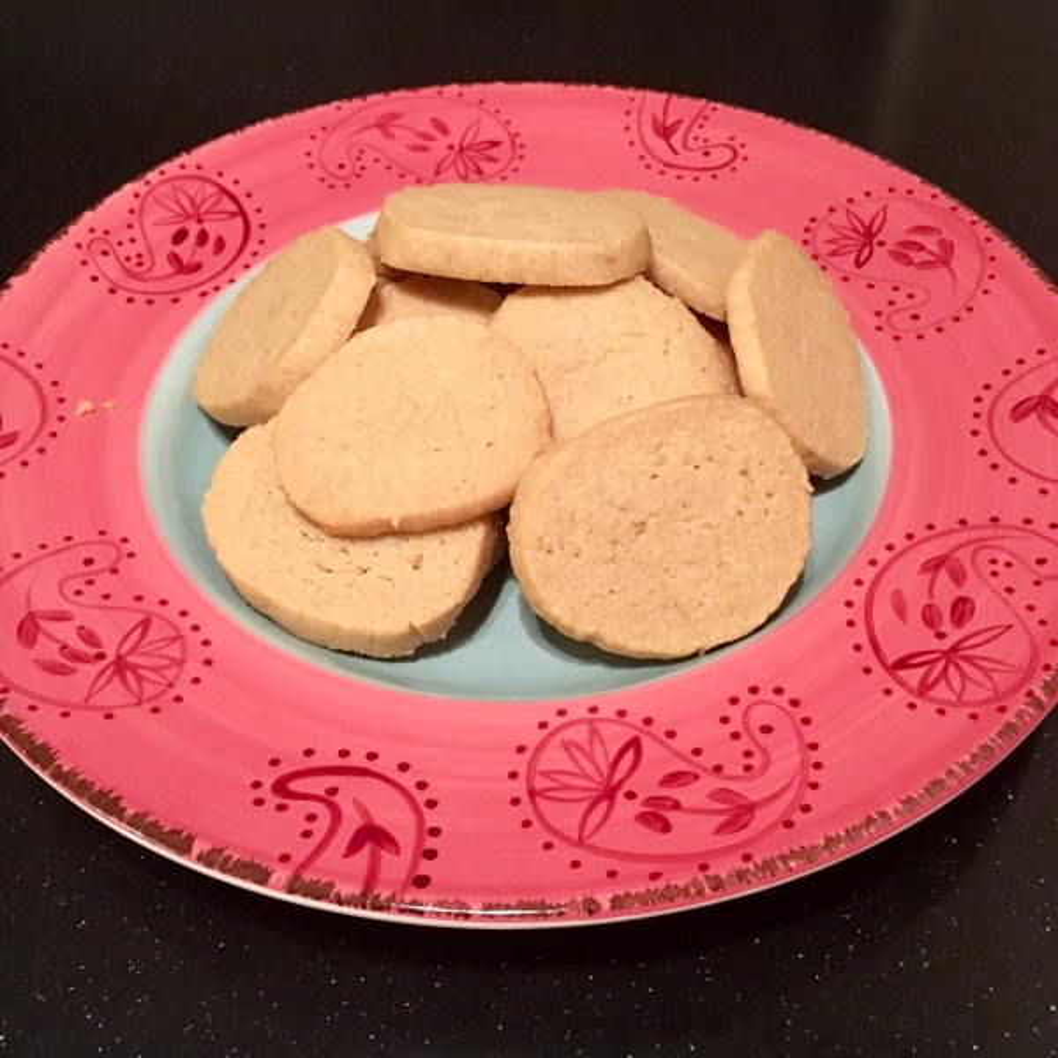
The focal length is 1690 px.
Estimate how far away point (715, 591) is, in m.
0.328
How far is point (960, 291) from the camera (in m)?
0.379
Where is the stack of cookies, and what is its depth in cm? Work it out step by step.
Position in the image: (526, 417)
Opposite edges: (230, 448), (864, 401)
Size in the image = √((864 − 230)² + (448 − 401)²) = 636 px
True size ≈ 13.0 cm
Depth = focal length × true size / size in the image = 1690 × 13.0 / 636 = 34.5 cm
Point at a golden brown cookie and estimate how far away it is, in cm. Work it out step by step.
Position in the image: (663, 529)
Opposite edges: (515, 572), (808, 484)
Size in the image = √((808 − 515)² + (572 − 484)²) = 306 px
True size ≈ 5.9 cm
Depth = focal length × true size / size in the image = 1690 × 5.9 / 306 = 32.6 cm
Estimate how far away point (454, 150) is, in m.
0.429
